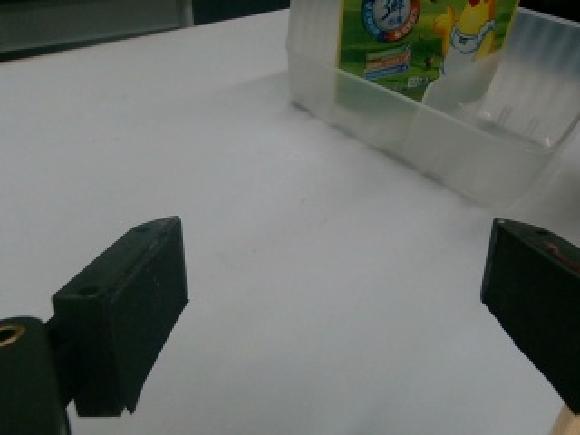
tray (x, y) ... (466, 136)
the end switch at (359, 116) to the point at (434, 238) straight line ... No end switch visible
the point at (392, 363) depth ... 7 in
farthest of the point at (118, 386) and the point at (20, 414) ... The point at (118, 386)
